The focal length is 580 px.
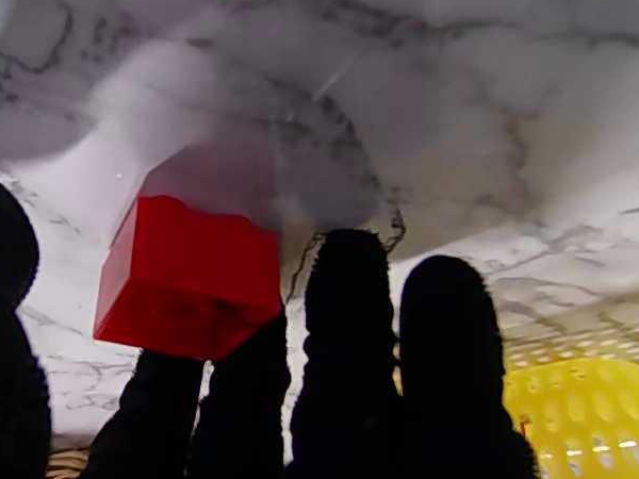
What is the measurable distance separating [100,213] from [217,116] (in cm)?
4.0

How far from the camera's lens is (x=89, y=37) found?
8.6cm

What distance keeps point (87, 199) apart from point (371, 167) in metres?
0.06

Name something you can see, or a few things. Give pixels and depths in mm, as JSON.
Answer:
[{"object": "glossy red block", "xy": [190, 274], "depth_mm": 109}]

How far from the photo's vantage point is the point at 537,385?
19.6 centimetres

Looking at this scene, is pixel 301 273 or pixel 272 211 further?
pixel 301 273

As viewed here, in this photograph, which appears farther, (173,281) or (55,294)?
(55,294)

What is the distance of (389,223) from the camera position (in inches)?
5.27

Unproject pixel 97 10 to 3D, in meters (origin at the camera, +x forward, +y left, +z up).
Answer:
(0.082, 0.033, 0.034)

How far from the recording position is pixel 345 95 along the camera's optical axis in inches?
4.03

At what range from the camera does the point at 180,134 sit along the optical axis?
0.347ft

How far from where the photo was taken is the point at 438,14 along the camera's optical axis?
0.09 m

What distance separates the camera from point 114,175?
113 mm

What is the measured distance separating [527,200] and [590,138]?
1.9 cm

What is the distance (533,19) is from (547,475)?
0.13 metres

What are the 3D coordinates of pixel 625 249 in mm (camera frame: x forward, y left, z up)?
(153, -70, -3)

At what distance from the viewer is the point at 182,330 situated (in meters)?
0.12

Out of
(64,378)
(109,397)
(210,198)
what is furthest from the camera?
(109,397)
